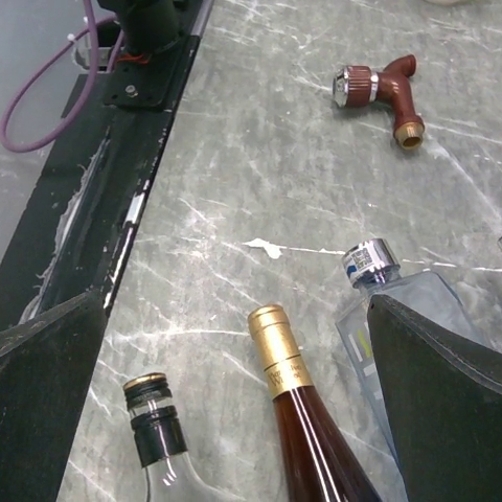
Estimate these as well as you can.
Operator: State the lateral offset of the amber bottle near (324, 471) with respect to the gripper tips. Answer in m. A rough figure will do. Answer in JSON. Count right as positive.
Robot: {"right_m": 0.05}
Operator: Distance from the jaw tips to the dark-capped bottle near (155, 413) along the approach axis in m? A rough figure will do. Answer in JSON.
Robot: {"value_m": 0.02}
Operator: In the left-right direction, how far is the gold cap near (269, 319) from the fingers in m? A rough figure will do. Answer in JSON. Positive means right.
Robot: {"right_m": 0.02}
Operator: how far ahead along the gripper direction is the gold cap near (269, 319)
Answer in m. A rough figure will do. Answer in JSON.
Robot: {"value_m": 0.08}
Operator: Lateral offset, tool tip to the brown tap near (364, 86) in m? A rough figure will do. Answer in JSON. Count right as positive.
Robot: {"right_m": 0.11}
